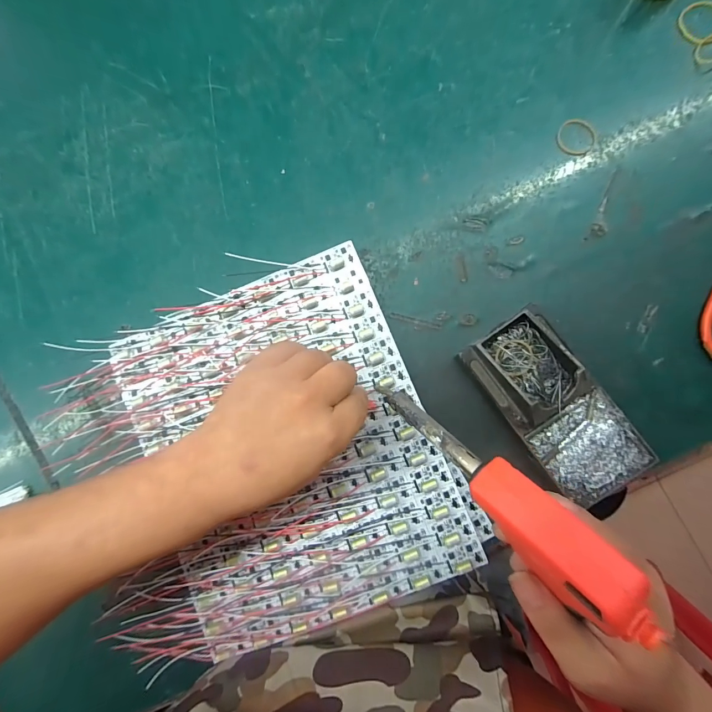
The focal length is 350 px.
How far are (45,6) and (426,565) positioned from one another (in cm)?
70.7

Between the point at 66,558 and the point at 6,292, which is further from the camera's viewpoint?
the point at 6,292

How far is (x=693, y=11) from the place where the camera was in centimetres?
32.2

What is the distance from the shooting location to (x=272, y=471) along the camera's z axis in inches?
8.06

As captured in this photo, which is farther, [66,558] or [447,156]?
[447,156]

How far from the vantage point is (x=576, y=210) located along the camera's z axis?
12.31 inches

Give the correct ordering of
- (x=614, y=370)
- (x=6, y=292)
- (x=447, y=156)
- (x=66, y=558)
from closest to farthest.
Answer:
(x=66, y=558)
(x=614, y=370)
(x=447, y=156)
(x=6, y=292)

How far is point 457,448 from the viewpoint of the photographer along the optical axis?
221mm

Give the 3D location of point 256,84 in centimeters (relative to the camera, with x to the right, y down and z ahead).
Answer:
(-10.2, -27.6, 35.9)

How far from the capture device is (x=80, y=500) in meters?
0.198

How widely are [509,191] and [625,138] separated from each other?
110 millimetres

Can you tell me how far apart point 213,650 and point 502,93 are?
0.559 metres

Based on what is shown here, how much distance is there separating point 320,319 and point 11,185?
1.235ft

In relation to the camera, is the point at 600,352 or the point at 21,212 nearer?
the point at 600,352

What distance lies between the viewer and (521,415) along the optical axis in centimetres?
28.8

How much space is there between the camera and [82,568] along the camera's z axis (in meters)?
0.190

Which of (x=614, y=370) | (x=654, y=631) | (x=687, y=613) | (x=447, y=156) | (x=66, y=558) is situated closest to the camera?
(x=654, y=631)

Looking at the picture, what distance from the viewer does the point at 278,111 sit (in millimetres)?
351

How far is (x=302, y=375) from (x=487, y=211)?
233 mm

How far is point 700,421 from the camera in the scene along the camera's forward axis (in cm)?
29.1

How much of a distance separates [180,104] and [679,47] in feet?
1.569

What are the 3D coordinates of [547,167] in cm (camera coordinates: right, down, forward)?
(17.3, -17.1, 31.9)

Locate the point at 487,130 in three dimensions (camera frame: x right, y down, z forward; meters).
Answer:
(0.122, -0.210, 0.328)
